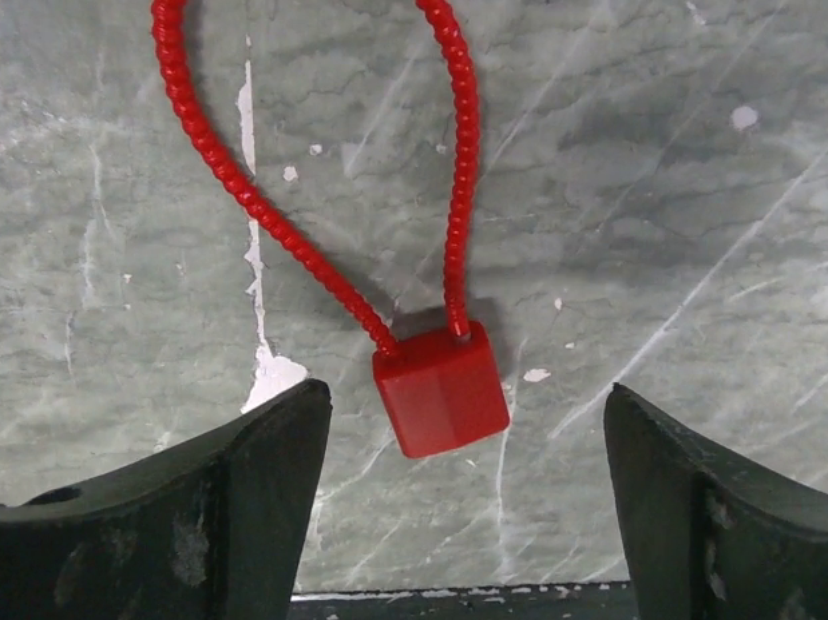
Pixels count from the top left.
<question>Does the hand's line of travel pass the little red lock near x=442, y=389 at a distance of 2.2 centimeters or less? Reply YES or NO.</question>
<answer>YES.</answer>
